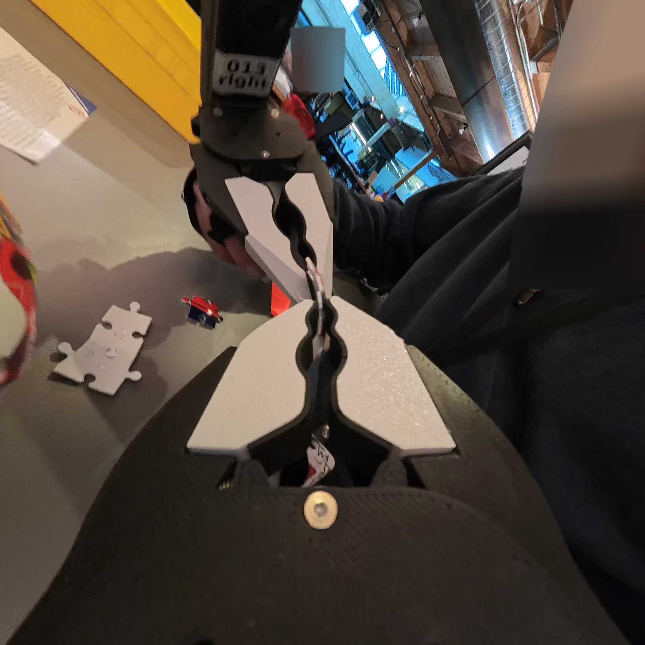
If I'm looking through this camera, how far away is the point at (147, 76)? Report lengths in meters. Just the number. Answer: 0.352
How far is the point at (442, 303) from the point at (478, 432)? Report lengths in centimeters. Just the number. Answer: 25.1
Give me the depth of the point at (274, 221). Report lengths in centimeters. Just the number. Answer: 17.3
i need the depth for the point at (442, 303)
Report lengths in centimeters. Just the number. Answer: 29.5
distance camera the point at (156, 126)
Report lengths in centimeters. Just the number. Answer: 36.2
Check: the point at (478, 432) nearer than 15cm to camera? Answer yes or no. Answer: yes
